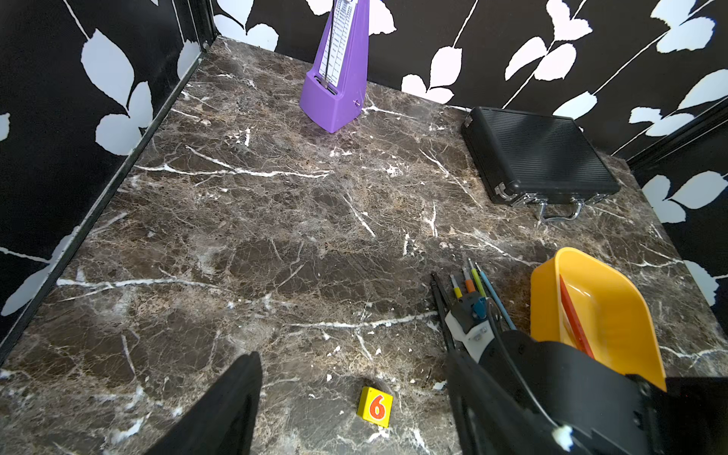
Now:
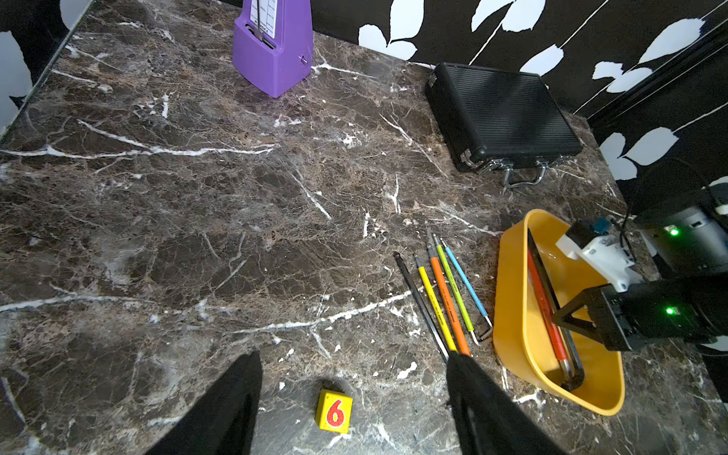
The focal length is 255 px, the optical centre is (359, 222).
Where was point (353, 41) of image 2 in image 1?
[397, 88]
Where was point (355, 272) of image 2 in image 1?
[395, 285]
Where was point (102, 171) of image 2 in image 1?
[200, 184]
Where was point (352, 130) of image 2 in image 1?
[394, 162]
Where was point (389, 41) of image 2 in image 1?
[428, 88]
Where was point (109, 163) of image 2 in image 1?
[205, 178]
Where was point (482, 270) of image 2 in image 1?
[517, 297]
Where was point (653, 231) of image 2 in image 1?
moved
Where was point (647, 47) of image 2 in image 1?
[686, 94]
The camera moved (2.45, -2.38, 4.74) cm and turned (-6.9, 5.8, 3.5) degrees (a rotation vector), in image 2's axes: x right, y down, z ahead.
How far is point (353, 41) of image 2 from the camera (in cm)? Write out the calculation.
In image 1: (397, 88)
Lens distortion: small, but non-square pixels can throw off triangulation
Depth ≈ 55.7 cm
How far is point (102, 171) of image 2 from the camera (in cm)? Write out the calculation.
In image 1: (200, 184)
Lens distortion: small
With the camera's turn undone = (200, 184) rotated by (6.9, -5.8, -3.5) degrees = (154, 160)
Disparity in x = 154 − 102 = 52 px
Pixels from centre = 154 − 359 = -205 px
Depth = (focal length × move right − pixels from centre × move ahead) / disparity = (255 × 2.45 − (-205) × 4.74) / 52 = (624.75 − (-971.7)) / 52 = 1596.45 / 52 = 30.7 cm
